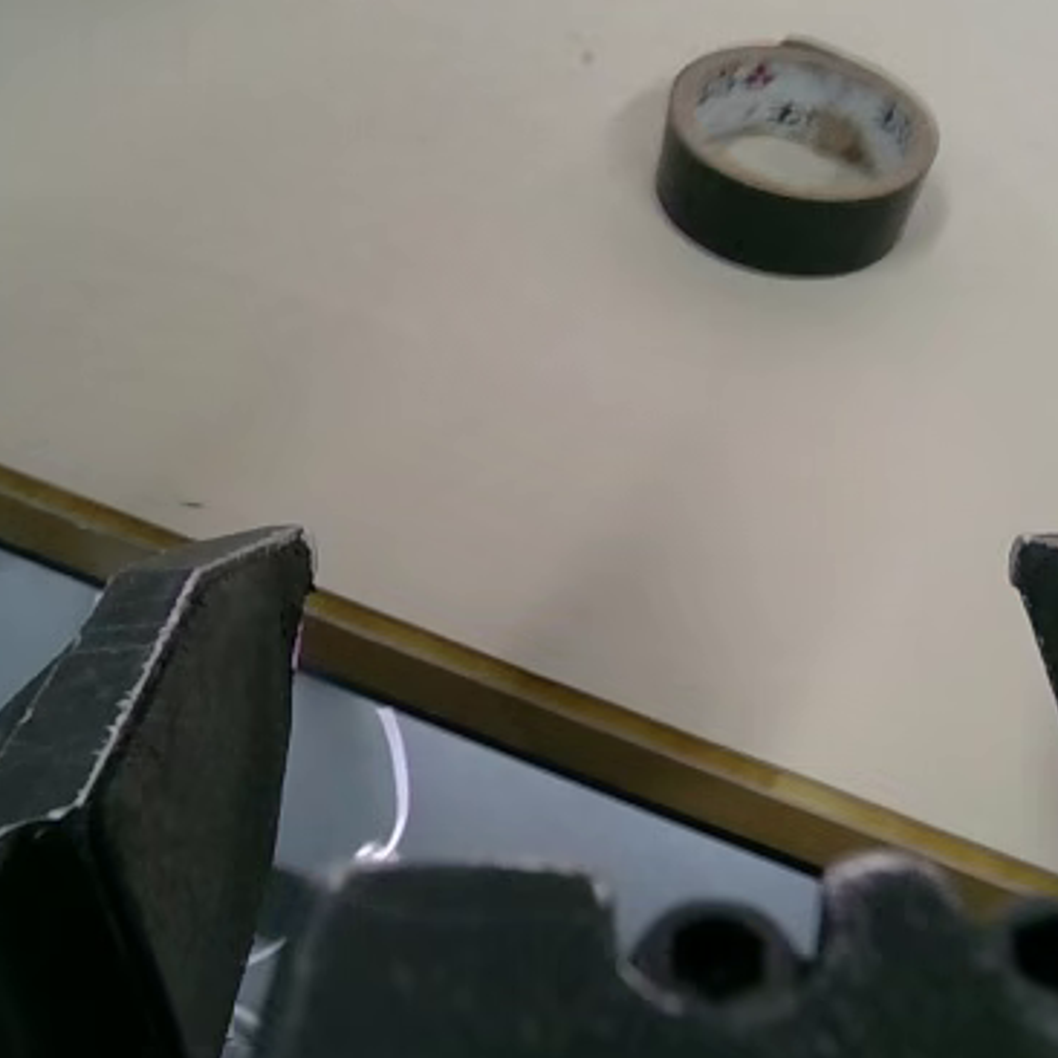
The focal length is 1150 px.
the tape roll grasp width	5.3 centimetres.
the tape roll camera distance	21.6 centimetres.
